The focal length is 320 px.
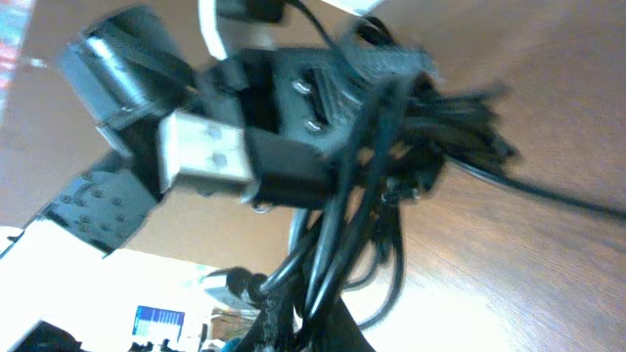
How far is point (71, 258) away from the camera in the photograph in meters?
0.24

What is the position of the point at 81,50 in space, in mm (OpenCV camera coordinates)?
(-144, -79, 198)

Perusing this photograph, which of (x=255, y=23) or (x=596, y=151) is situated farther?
(x=596, y=151)

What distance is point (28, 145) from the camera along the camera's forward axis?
0.76m

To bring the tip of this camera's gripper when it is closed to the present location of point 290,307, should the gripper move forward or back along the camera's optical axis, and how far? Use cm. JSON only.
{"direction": "back", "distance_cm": 2.3}

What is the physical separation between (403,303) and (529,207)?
7.85 inches

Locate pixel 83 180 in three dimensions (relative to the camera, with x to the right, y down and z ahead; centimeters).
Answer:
(-16.2, 0.4, 22.6)

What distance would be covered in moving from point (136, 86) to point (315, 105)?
0.12 m

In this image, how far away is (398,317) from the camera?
40.9 cm

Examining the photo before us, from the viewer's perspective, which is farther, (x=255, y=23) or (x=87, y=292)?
(x=87, y=292)

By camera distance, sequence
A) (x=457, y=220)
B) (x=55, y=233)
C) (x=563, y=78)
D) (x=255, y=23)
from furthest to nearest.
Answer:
(x=457, y=220) → (x=563, y=78) → (x=55, y=233) → (x=255, y=23)

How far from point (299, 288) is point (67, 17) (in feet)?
3.19

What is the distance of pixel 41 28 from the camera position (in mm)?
743

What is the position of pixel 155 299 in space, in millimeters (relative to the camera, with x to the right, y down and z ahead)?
(-1191, 954, 2420)

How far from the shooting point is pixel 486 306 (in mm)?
297

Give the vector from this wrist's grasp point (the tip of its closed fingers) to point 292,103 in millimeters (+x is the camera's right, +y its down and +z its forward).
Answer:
(-9, -74, 77)

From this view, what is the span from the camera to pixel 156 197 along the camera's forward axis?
231 millimetres

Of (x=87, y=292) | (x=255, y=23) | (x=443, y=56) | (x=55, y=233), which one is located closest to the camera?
(x=255, y=23)

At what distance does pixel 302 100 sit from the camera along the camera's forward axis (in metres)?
0.17

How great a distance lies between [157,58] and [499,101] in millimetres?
341

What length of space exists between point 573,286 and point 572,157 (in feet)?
0.34

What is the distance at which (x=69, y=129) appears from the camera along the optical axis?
2.553 feet

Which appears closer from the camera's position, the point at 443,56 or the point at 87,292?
the point at 443,56

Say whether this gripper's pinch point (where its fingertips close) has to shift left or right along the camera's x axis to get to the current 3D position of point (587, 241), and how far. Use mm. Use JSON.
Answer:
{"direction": "right", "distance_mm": 207}

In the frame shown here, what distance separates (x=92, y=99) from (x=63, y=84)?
733 millimetres

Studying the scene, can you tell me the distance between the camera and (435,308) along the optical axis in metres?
0.35

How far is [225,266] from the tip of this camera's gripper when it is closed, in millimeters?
896
